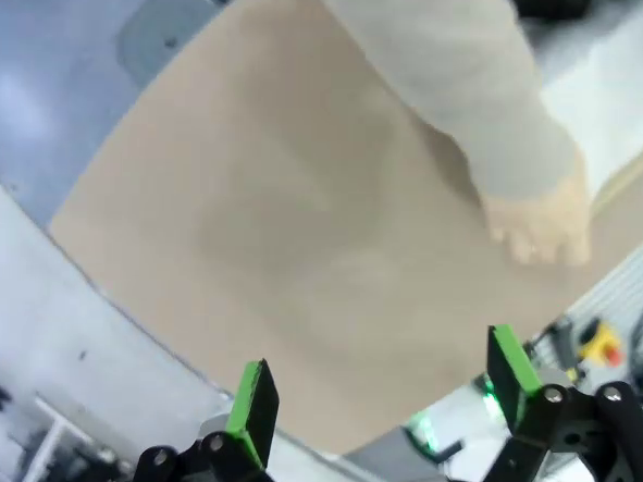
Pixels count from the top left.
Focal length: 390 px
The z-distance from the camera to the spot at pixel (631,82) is 30.7 cm.
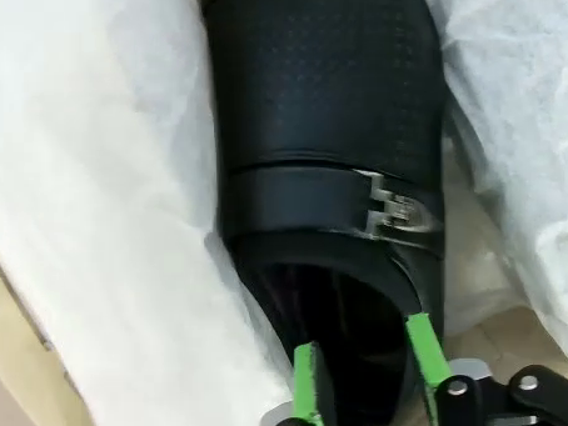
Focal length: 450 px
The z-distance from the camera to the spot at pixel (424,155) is 15.9 cm.
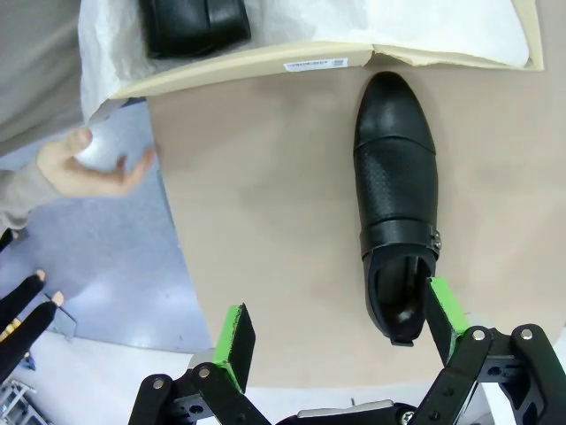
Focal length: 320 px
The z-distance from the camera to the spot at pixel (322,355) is 44.8 cm.
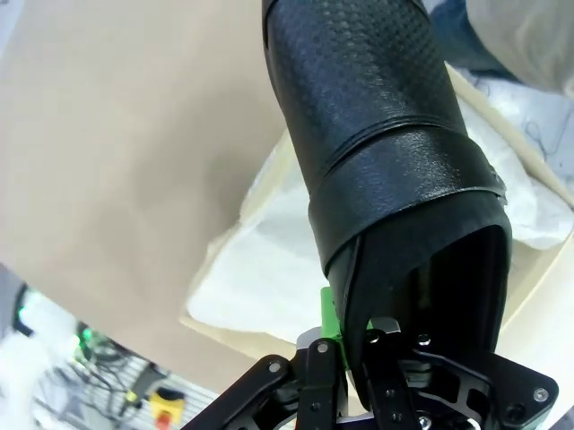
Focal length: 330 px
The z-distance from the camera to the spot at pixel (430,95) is 9.7 cm.
